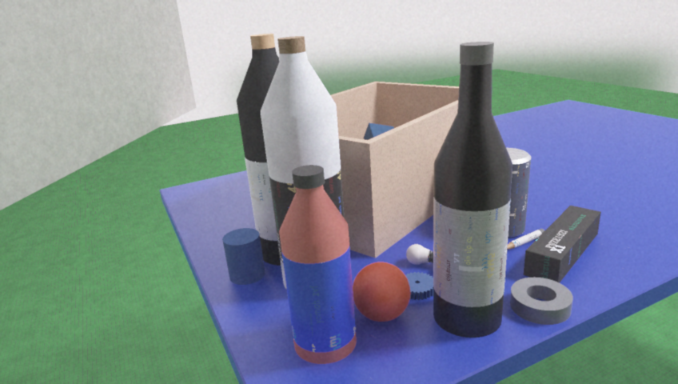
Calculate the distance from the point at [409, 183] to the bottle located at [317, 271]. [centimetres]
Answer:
approx 30.9cm
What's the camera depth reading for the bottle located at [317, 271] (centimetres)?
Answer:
It's 45.6cm away.
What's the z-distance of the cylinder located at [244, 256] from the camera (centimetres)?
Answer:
Approximately 63.2cm.
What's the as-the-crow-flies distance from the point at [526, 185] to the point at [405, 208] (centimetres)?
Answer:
roughly 17.5cm
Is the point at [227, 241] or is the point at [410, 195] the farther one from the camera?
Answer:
The point at [410, 195] is further away.
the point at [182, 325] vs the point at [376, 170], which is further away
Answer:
The farther one is the point at [182, 325].
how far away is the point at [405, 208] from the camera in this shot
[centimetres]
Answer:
Somewhere near 72.9cm.
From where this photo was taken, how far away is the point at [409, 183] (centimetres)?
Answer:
I'd say 72.4cm.
